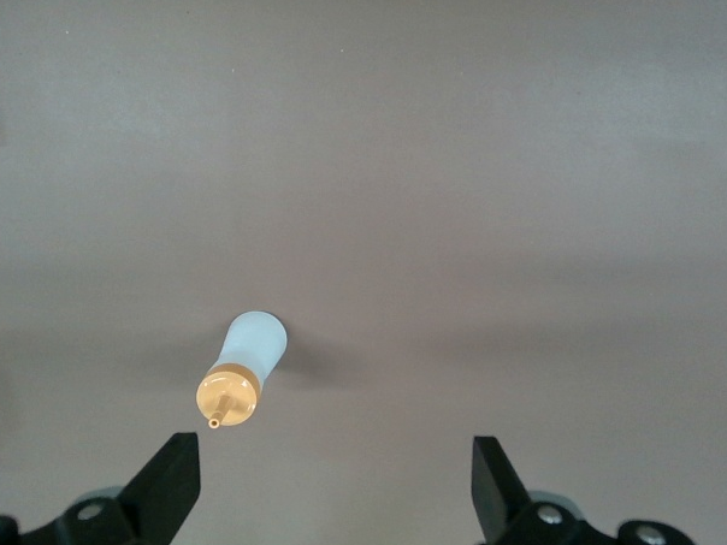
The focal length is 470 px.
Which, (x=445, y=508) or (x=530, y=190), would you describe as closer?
(x=530, y=190)

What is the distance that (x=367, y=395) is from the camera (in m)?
0.58

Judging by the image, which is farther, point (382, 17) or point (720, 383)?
point (720, 383)

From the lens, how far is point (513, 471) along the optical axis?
0.400ft

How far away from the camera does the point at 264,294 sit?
55.2 centimetres

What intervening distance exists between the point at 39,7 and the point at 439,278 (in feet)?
1.69

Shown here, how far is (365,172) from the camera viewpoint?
1.714ft

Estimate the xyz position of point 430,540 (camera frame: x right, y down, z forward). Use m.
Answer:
(0.092, 0.368, 0.629)

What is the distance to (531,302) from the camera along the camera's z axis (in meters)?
0.56

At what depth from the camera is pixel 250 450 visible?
597mm

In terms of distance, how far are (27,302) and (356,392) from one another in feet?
1.34

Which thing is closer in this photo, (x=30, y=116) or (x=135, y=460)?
(x=30, y=116)

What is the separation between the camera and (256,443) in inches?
23.40

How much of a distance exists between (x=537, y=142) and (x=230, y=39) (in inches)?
13.80

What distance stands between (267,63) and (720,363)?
65.3 centimetres

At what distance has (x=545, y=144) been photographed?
1.697 feet

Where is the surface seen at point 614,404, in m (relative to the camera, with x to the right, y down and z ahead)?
(0.322, 0.170, 0.586)
